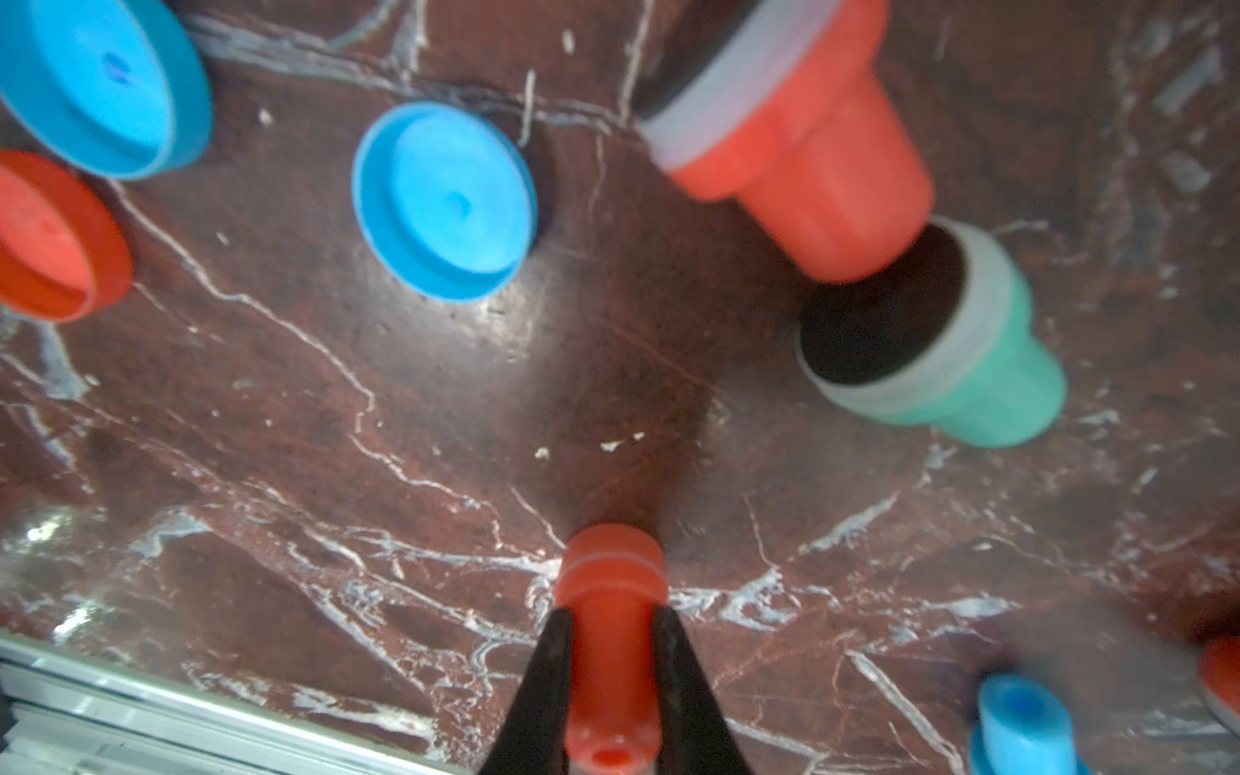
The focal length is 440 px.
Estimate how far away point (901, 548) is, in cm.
10.2
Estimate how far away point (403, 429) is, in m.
0.10
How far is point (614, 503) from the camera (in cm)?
10.2
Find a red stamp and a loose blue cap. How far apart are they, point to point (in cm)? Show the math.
Red stamp: at (611, 577), depth ~ 9.0 cm
Loose blue cap: at (444, 201), depth ~ 7.0 cm
Offset in the image plane ~ 7.0 cm
Depth offset = 9.0 - 7.0 = 2.0 cm
Total distance = sqrt(offset in the image plane**2 + depth offset**2) = sqrt(7.0**2 + 2.0**2) = 7.3 cm
